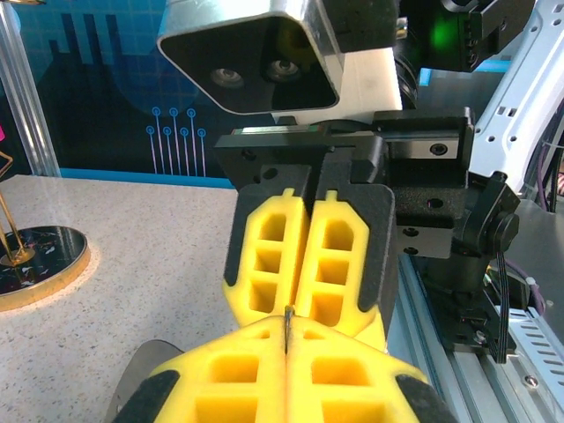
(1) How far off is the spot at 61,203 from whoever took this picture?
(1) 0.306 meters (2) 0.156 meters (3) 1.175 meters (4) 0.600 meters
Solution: 4
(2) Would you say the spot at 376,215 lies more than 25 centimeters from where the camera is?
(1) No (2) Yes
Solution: 1
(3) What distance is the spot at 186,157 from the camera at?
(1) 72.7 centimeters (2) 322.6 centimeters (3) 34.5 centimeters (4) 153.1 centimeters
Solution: 1
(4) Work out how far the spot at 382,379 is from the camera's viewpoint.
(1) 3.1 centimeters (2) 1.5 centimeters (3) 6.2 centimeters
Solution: 3
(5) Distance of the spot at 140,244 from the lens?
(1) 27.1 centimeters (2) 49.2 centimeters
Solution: 2
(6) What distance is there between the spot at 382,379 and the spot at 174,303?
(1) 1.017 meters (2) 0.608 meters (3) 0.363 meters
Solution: 3
